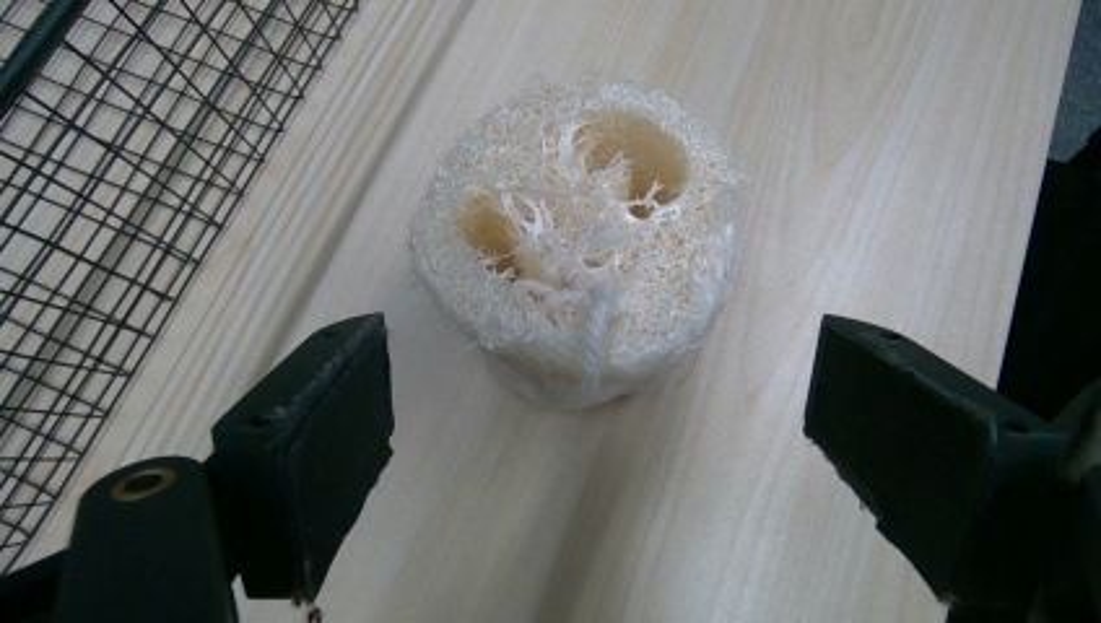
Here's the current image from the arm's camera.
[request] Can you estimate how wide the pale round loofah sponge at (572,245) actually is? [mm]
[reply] 57 mm.
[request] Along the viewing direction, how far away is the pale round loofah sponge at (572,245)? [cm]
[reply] 9.8 cm.
